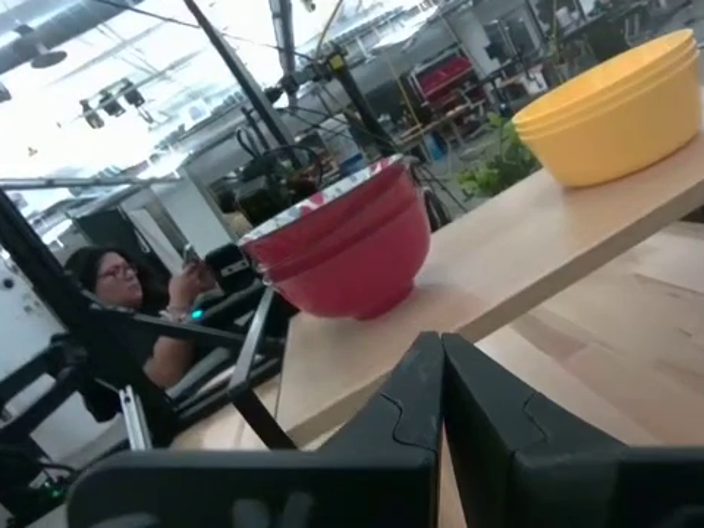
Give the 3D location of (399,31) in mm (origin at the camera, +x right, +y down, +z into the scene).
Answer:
(361, -1737, 3538)

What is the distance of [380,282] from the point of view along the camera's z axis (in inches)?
10.87

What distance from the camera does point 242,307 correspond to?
122.0 centimetres

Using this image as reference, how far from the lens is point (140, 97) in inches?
143.15

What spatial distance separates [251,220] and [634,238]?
47.4 centimetres

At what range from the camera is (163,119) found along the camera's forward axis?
3.708 m

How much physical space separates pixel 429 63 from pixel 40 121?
281.8 cm

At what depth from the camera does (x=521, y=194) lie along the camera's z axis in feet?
1.243

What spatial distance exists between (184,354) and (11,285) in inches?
137.71

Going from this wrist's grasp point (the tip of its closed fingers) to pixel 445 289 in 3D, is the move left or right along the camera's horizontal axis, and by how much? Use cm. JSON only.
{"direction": "right", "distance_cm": 3.7}

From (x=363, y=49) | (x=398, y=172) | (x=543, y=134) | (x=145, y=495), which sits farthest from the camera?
(x=363, y=49)

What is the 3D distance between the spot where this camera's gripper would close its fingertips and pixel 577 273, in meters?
0.157

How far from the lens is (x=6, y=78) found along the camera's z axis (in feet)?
10.909

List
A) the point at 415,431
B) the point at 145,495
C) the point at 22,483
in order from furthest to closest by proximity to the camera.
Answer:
the point at 22,483
the point at 415,431
the point at 145,495

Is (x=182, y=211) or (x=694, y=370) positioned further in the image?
(x=182, y=211)

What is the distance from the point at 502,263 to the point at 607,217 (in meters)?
0.063

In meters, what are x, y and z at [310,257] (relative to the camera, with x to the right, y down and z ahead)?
(-0.022, -0.004, 0.259)

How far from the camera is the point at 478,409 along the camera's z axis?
7.0 cm

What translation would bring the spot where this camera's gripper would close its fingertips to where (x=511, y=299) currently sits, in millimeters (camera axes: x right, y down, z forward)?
(60, -1, 125)

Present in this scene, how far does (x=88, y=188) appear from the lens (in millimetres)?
3718

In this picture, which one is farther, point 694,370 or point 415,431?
point 694,370

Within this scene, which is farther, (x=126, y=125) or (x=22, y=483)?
(x=126, y=125)

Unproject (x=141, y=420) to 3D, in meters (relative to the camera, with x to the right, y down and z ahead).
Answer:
(-0.313, 0.234, 0.739)

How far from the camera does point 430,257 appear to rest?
0.365 m

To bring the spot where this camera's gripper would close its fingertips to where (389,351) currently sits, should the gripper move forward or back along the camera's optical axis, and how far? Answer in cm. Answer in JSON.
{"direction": "forward", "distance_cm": 14.5}

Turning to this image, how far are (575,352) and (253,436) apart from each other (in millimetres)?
413

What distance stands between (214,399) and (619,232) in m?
0.689
